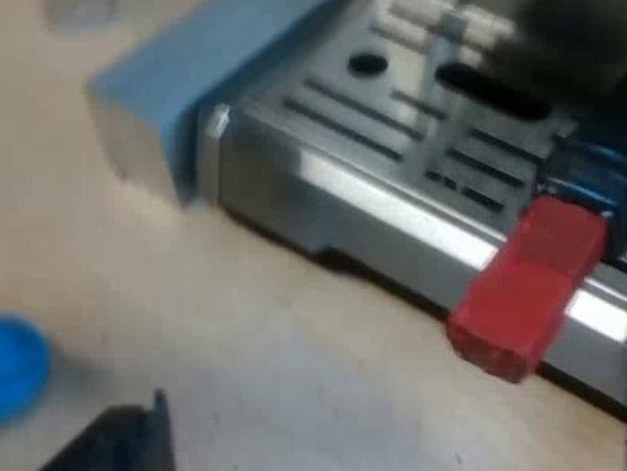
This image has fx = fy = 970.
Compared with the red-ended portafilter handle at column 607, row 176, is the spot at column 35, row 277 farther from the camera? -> Yes.
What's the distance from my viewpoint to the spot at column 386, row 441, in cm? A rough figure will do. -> Around 38 cm.
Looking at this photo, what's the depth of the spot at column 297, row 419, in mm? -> Around 389 mm.
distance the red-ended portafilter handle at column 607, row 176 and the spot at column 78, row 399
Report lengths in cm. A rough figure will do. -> Around 25 cm.
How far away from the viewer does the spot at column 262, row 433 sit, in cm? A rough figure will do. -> Around 39 cm.
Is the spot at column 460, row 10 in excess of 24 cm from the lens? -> Yes.
